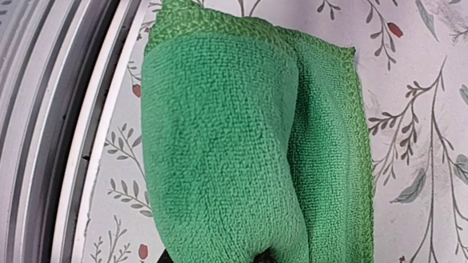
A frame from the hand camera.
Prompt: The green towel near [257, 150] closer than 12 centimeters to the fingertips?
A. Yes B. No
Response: A

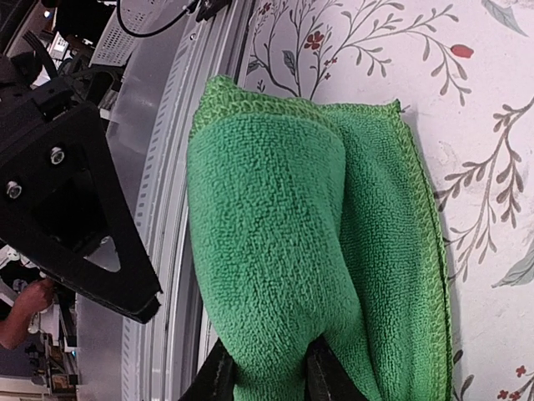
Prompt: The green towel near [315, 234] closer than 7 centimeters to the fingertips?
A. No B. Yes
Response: B

